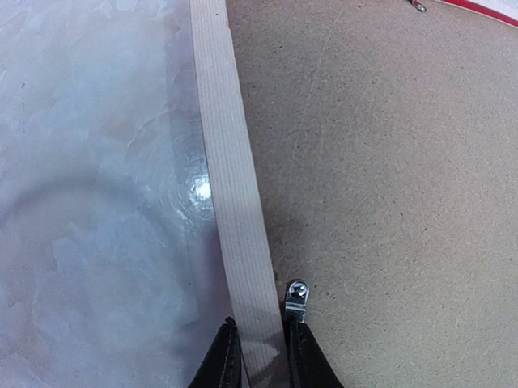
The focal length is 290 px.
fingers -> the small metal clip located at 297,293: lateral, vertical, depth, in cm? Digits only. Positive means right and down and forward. (+1.4, -0.5, +1.7)
